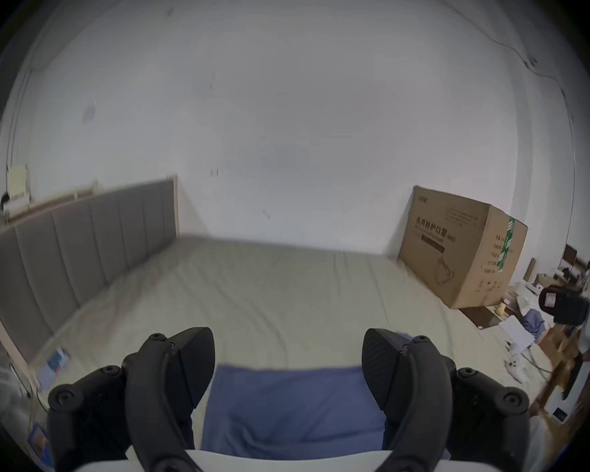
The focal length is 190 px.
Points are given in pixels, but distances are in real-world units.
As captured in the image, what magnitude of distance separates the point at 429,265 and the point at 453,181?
2.397 ft

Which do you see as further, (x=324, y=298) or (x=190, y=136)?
(x=190, y=136)

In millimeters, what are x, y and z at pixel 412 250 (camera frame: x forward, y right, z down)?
(1077, 746, 87)

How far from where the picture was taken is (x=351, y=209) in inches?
44.94

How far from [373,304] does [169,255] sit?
0.97 m

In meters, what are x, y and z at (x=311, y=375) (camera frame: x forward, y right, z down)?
(0.373, 0.042, 0.326)

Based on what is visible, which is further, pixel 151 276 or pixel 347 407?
pixel 151 276

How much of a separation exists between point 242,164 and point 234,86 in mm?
501

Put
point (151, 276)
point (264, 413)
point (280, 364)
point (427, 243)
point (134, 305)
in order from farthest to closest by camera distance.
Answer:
point (427, 243), point (151, 276), point (134, 305), point (280, 364), point (264, 413)

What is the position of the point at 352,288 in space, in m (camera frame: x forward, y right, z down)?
(0.776, 0.245, 0.223)

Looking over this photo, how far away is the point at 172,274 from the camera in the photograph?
2.267 ft

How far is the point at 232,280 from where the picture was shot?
72.1cm

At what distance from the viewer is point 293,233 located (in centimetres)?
118.0

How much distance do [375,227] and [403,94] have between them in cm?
92.1

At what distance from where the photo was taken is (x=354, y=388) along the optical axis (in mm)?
338

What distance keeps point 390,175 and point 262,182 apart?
788 mm

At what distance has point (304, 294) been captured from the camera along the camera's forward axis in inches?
27.40

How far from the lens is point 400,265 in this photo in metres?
1.08

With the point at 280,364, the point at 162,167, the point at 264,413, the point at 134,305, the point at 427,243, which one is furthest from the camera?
the point at 162,167

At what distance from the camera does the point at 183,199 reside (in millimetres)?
1086

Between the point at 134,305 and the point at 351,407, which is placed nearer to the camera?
the point at 351,407

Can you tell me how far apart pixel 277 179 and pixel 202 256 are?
0.59m

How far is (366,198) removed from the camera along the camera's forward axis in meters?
1.12
